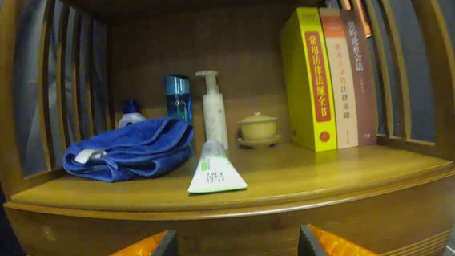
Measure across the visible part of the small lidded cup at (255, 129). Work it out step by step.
True size ≈ 7.7 cm
Endpoints: (237, 132), (277, 127)
Size in the image = √((277 − 237)² + (132 − 127)²) = 40 px
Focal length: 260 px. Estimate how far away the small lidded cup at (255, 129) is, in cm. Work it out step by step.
Distance = focal length × true size ÷ size in the image = 260 × 7.7 ÷ 40 = 50.0 cm
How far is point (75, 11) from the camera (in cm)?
41.9
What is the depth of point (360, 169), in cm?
26.5
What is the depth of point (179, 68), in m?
0.535
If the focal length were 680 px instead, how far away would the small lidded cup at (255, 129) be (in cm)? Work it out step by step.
Distance = focal length × true size ÷ size in the image = 680 × 7.7 ÷ 40 = 130.9 cm
